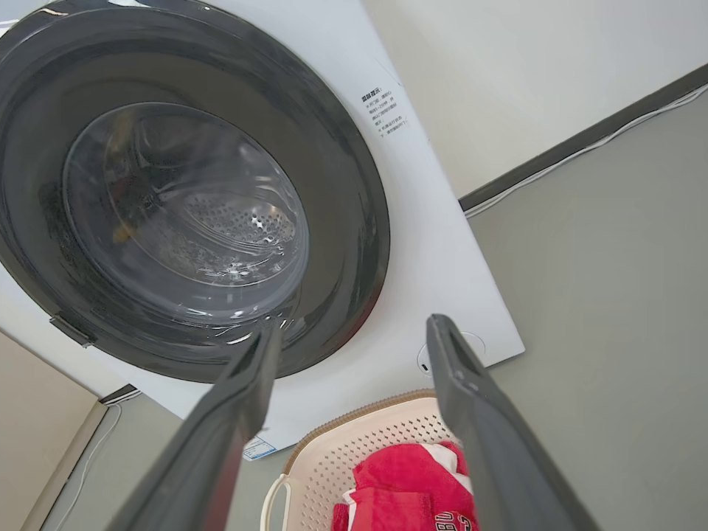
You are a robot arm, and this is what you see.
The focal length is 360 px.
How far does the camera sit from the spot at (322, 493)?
Approx. 21 inches.
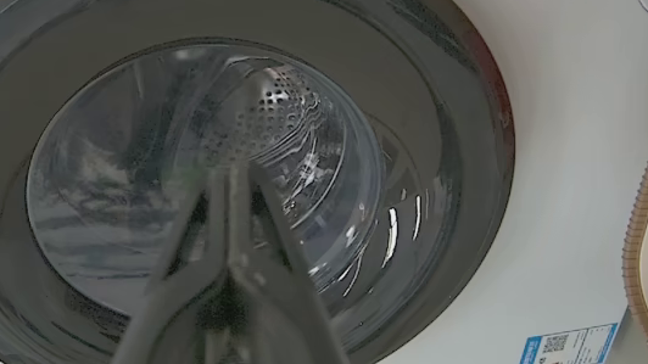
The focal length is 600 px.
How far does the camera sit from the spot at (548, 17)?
Approx. 20 inches.
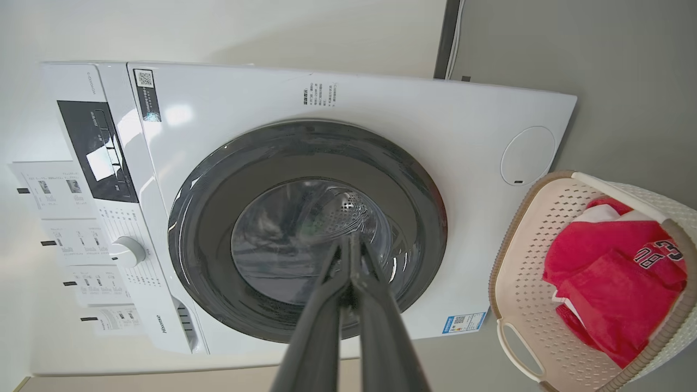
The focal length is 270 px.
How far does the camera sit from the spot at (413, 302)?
Approx. 23 inches.
